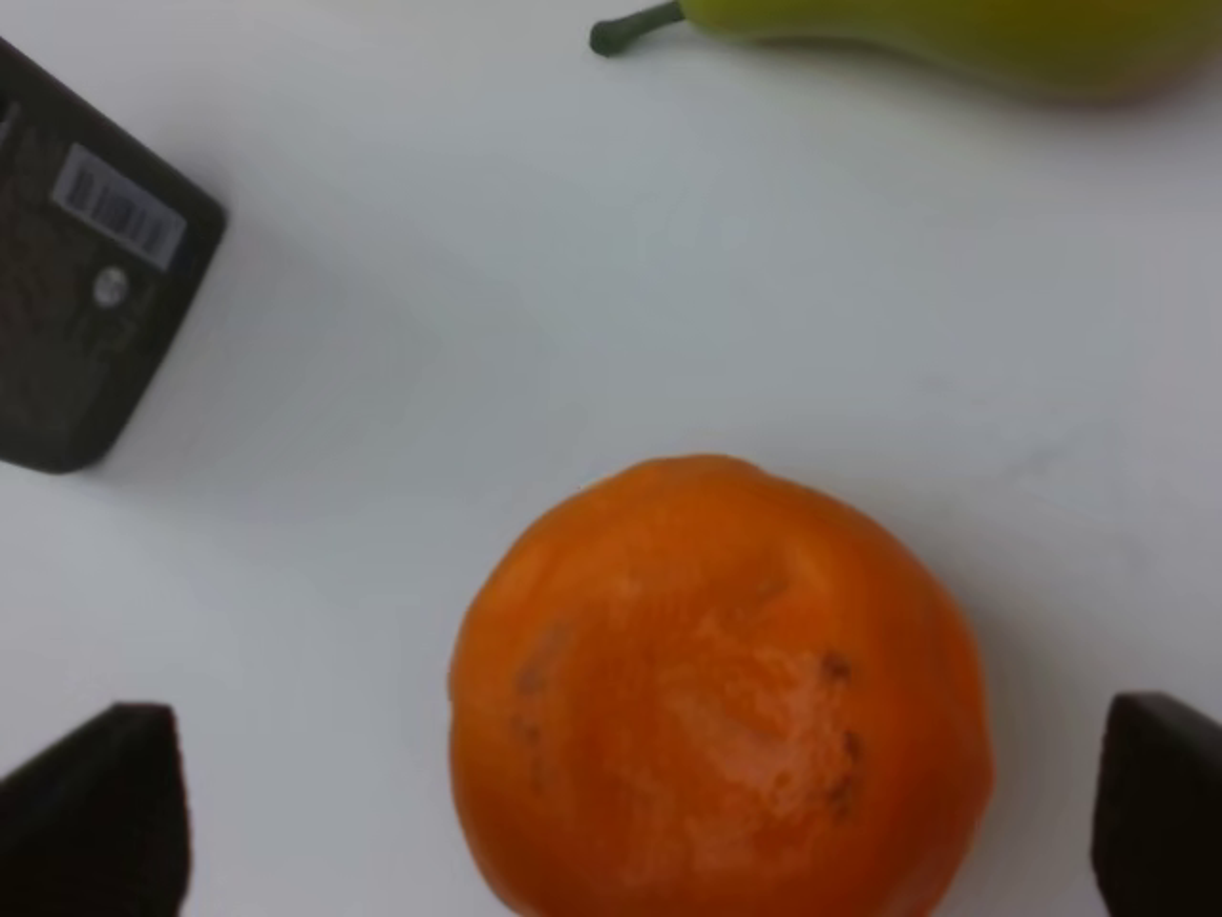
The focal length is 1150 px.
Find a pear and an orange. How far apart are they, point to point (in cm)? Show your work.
Pear: pixel (974, 35), depth ~ 16.2 cm
Orange: pixel (724, 690), depth ~ 13.7 cm
Gap in the image plane ~ 9.4 cm
Depth gap = 16.2 - 13.7 = 2.5 cm
Total distance = sqrt(gap in the image plane**2 + depth gap**2) = sqrt(9.4**2 + 2.5**2) = 9.7 cm
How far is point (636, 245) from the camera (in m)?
0.21
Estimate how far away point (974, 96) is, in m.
0.20
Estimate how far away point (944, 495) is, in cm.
18.8
